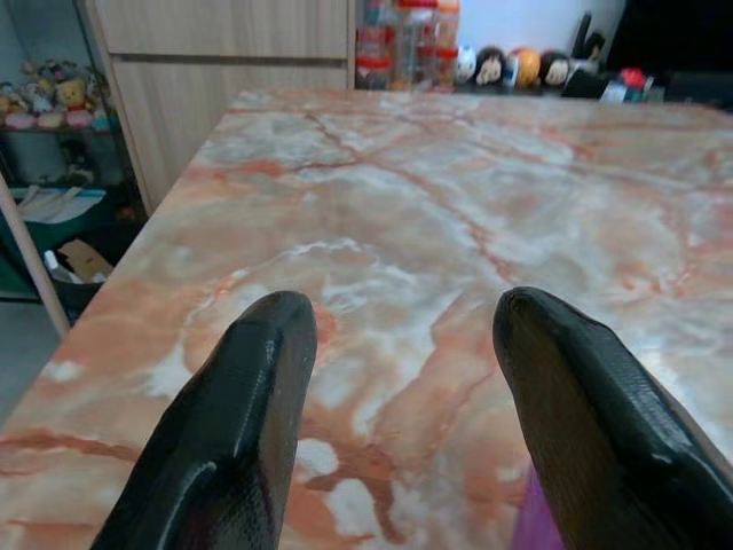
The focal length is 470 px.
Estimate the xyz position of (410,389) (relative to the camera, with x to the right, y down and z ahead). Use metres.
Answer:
(0.024, 0.069, 0.280)

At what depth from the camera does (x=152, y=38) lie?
3.239 ft

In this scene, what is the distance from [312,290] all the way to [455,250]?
134 mm

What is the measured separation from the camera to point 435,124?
2.281 feet

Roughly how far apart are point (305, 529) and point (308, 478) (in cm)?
2.5

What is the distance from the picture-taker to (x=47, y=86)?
1359 millimetres

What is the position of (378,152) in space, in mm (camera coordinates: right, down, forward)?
(11, -153, 588)

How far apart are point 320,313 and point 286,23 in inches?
34.22

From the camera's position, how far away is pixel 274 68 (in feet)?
3.381

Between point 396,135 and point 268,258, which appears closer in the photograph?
point 268,258

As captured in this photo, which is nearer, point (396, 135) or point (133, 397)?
point (133, 397)

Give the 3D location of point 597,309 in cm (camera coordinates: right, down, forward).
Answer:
(17.1, 2.7, 34.9)

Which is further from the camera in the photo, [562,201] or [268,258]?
[562,201]

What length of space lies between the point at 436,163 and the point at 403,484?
1.370 feet

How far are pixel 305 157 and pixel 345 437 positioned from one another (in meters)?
0.396

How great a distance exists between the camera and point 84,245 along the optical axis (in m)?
1.146

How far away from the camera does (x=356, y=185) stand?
1.668 ft

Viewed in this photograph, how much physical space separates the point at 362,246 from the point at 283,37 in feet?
2.581

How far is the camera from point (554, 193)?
1.688 ft

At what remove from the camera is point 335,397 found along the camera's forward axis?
273 millimetres

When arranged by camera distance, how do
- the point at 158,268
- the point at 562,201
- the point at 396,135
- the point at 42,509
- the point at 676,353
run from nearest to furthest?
the point at 42,509 → the point at 676,353 → the point at 158,268 → the point at 562,201 → the point at 396,135

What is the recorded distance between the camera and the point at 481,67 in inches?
56.72

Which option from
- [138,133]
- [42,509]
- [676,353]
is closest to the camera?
[42,509]
